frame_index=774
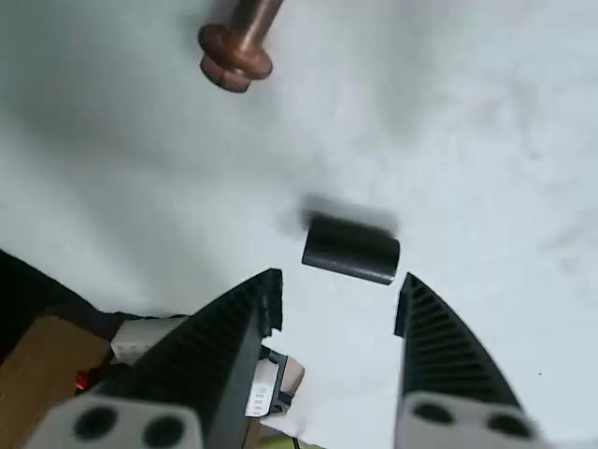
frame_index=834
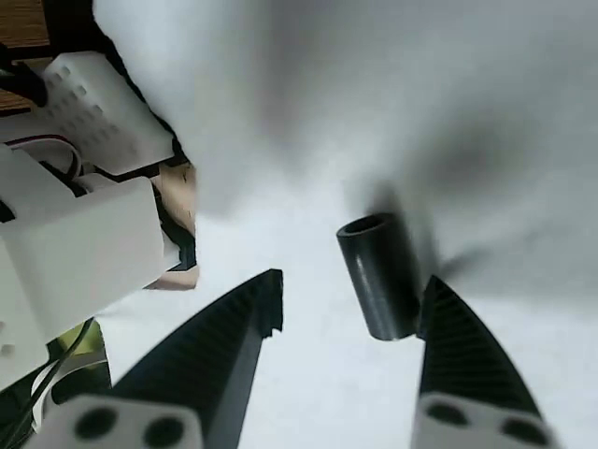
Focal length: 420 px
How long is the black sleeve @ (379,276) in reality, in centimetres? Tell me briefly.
My estimate is 3.9 centimeters.

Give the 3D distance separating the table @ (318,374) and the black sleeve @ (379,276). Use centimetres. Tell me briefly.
About 7.1 centimeters.

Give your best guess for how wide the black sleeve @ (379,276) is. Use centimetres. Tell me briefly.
That'd be about 2.0 centimeters.

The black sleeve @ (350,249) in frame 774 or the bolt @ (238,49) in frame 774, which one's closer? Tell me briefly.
Closer: the bolt

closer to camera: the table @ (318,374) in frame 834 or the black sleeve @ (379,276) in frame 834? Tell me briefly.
That would be the black sleeve.

